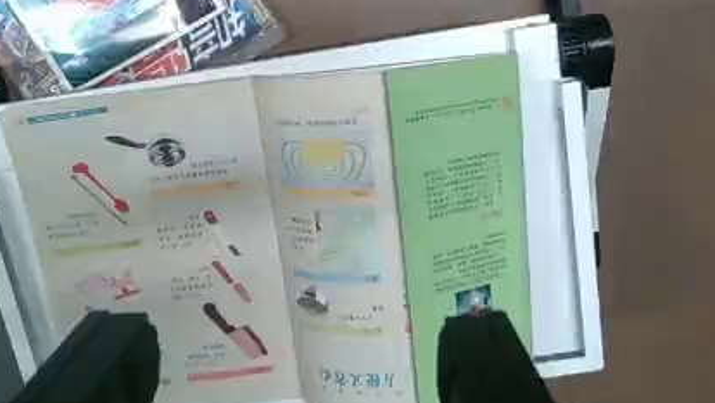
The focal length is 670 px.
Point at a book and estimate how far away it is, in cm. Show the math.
Position in the image: (296, 223)
Edges: (38, 279), (524, 235)
Size in pixels = √((524 − 38)² + (279 − 235)²) = 488 px
True size ≈ 33.5 cm
Depth = focal length × true size / size in pixels = 670 × 33.5 / 488 = 46.0 cm
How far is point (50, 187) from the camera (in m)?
0.45
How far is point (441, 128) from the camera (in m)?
0.41
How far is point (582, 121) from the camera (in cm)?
43.9
